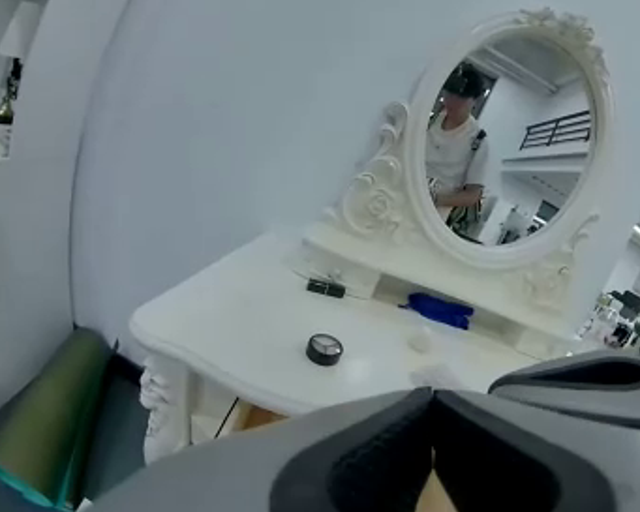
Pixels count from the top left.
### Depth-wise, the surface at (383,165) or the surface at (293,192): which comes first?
surface at (383,165)

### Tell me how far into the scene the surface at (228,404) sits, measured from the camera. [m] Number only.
0.406

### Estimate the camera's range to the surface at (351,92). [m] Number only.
0.624

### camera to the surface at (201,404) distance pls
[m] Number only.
0.427

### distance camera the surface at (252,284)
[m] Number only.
0.530

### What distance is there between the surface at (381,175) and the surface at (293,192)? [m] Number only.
0.224

